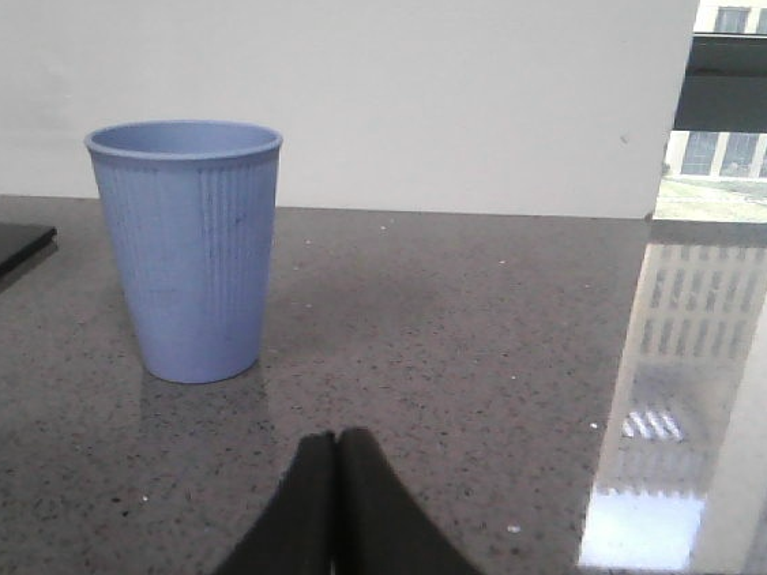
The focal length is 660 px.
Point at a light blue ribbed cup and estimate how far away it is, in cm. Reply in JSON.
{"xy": [185, 184], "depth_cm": 25.4}
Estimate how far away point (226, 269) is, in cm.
27.9
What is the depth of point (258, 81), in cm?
54.9
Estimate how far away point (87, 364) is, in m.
0.321
